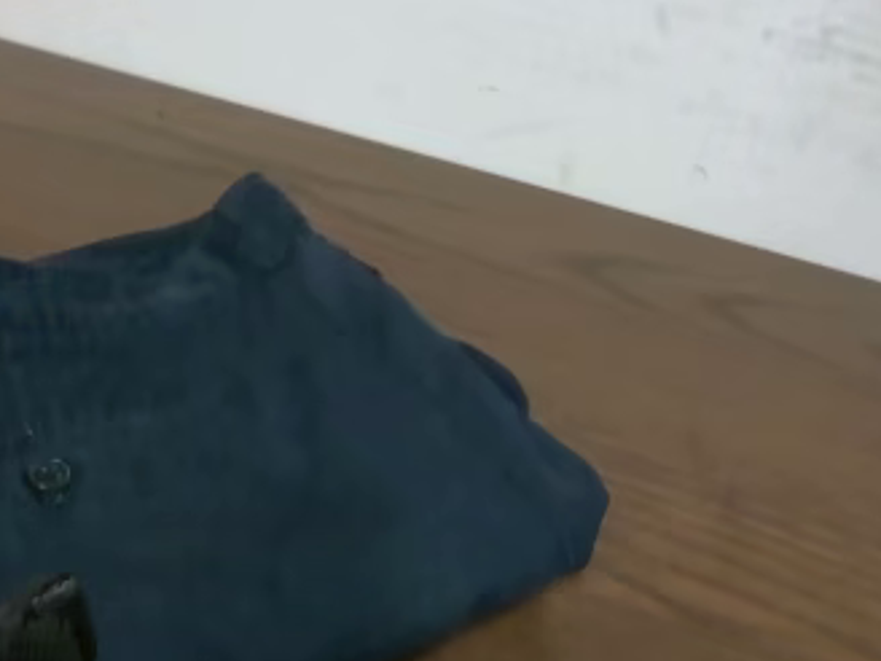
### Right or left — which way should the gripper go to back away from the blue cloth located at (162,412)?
right

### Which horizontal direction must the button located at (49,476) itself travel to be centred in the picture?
right

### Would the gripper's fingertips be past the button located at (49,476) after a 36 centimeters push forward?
yes

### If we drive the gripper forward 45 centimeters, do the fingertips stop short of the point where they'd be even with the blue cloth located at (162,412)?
no

